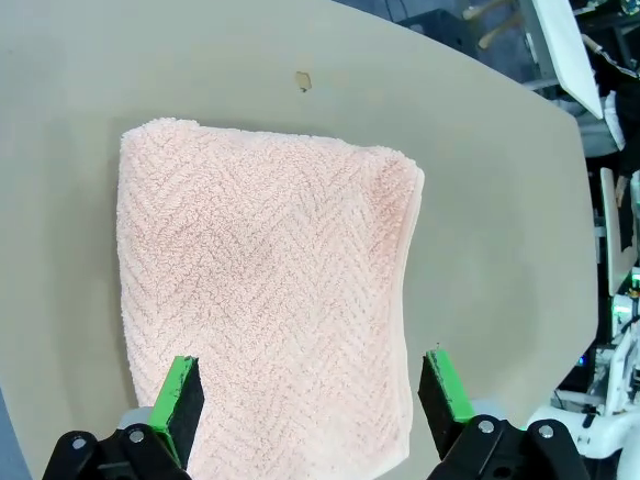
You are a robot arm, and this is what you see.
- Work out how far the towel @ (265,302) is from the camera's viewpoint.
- 26.2 cm
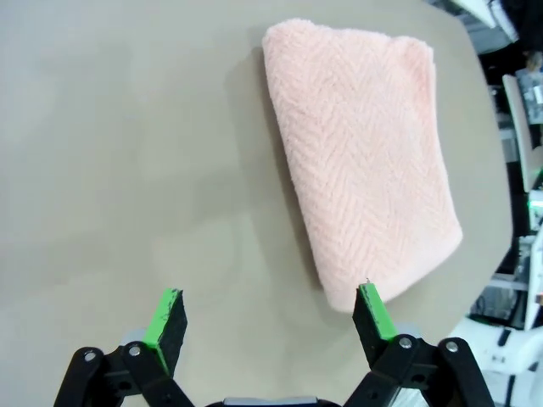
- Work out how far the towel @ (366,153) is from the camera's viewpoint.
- 25.1 cm
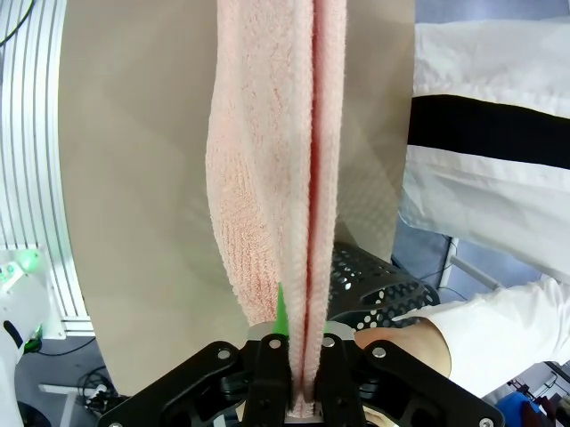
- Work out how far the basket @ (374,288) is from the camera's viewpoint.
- 38.3 cm
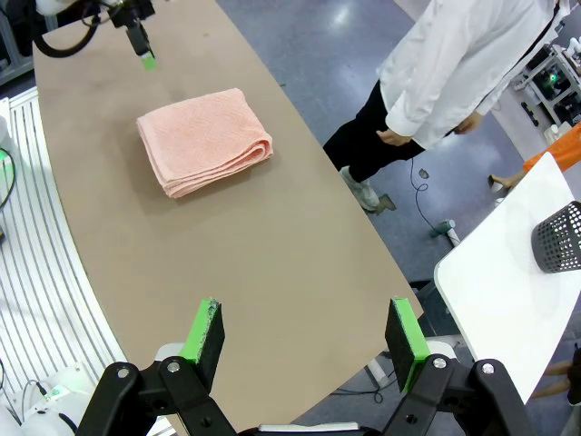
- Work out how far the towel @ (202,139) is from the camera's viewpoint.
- 64.1 cm
